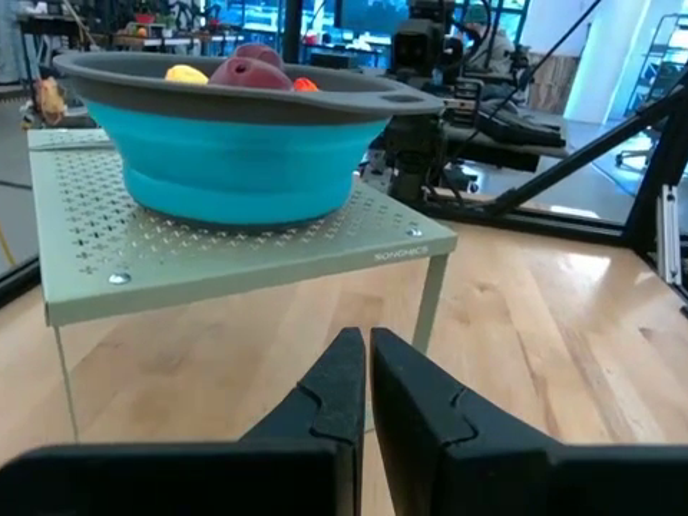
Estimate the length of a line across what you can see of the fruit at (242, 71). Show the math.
Physical span ~ 3.1 cm
Edge pixels: (216, 70), (285, 75)
Span in the image = sqrt((285 - 216)**2 + (75 - 70)**2) = 69 px
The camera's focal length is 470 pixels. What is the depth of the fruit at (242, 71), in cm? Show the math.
Depth = focal length * physical span / span in the image = 470 * 3.1 / 69 = 21.1 cm
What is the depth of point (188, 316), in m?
0.45
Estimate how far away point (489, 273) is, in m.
0.60
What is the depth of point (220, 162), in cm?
21.7
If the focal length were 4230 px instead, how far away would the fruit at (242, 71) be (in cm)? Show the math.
Depth = focal length * physical span / span in the image = 4230 * 3.1 / 69 = 190.0 cm
